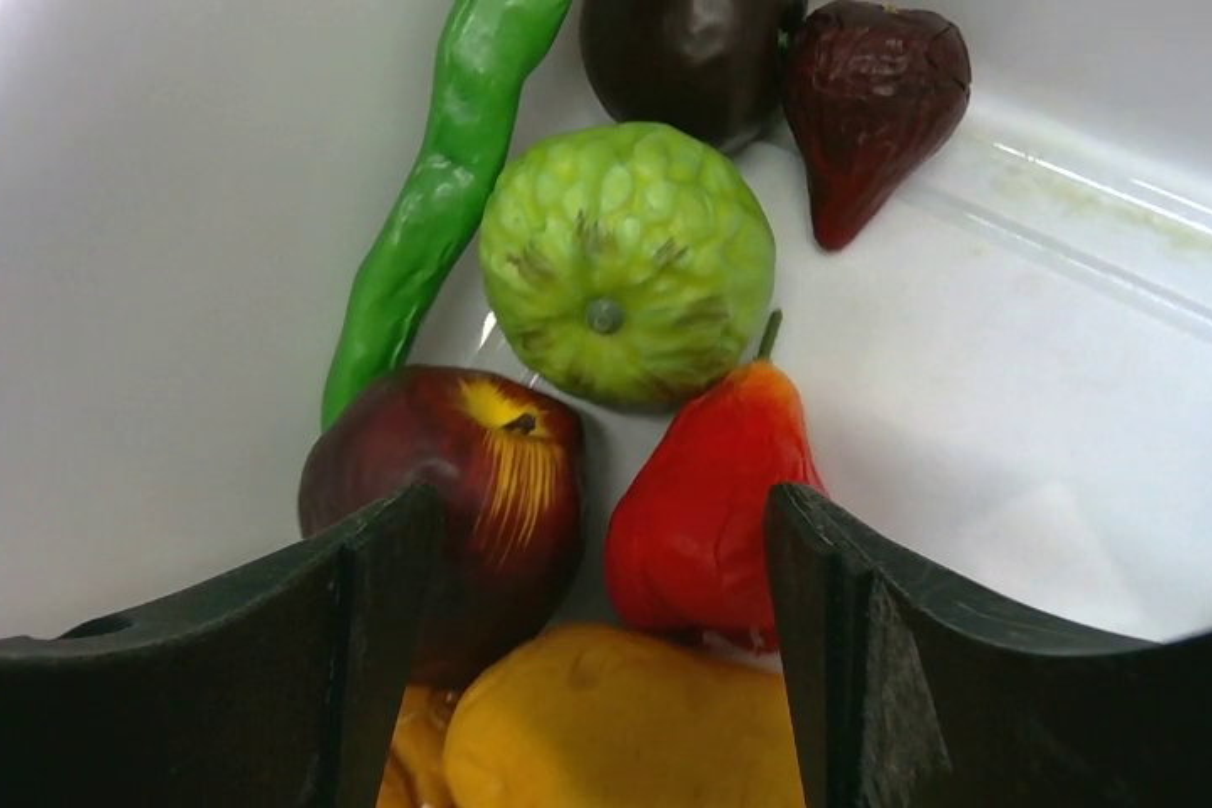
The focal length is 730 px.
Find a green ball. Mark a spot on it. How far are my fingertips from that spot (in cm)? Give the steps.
Where the fingertips would meet: pixel (599, 496), depth ≈ 14.9 cm
Green ball: pixel (627, 234), depth ≈ 16.1 cm
Ahead = object depth − fingertip depth = 16.1 − 14.9 = 1.2 cm
Right of the fingertips ≈ 0.5 cm
Down from the fingertips ≈ -5.6 cm
Total distance = √(ahead² + right² + down²) = √(1.2² + 0.5² + (-5.6)²) = 5.7 cm
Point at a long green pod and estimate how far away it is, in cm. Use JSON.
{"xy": [499, 34], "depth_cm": 16.5}
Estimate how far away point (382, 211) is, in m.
0.190
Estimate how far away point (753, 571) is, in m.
0.154
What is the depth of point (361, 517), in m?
0.119
